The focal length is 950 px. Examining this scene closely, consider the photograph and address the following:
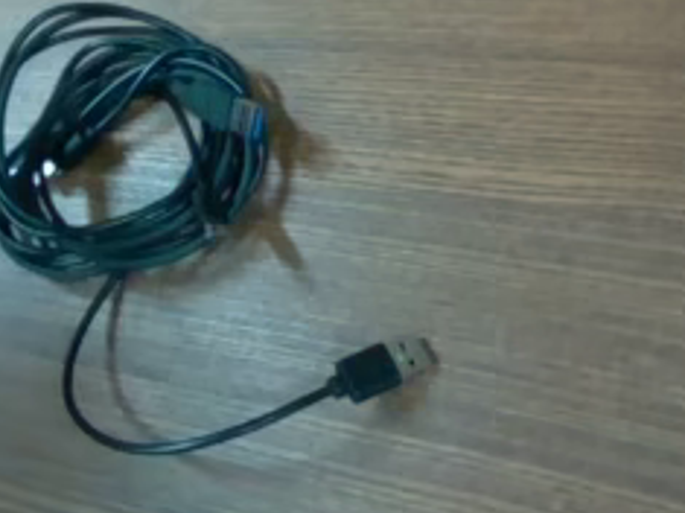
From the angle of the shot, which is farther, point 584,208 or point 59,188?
point 59,188

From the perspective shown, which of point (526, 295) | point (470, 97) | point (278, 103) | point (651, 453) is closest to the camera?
point (651, 453)

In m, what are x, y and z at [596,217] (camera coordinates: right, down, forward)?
(0.082, -0.013, 0.311)

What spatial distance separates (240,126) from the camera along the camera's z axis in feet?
1.09

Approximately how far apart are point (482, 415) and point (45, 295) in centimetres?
17.4

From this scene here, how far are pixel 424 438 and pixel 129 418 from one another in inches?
4.21

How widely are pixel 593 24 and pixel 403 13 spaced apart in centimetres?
6.9

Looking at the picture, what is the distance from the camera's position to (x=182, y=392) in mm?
337

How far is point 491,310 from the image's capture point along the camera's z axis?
313 mm

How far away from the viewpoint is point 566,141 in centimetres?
32.0

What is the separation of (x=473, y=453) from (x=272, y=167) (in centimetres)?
12.5

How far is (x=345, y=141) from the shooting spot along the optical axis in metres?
0.34

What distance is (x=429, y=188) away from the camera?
0.33 meters

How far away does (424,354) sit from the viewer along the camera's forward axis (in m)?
0.31

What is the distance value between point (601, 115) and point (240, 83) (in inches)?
5.02

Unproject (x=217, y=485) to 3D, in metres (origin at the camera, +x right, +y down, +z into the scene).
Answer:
(-0.043, 0.077, 0.324)

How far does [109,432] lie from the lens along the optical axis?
34.1 cm

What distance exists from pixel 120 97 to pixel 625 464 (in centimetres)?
22.4

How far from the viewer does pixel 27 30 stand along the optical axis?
39.7 cm

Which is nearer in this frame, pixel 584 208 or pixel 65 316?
pixel 584 208

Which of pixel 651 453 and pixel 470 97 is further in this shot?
pixel 470 97

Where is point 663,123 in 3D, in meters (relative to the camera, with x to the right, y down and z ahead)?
(0.105, -0.044, 0.312)

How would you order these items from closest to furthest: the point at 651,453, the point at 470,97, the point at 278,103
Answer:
1. the point at 651,453
2. the point at 470,97
3. the point at 278,103
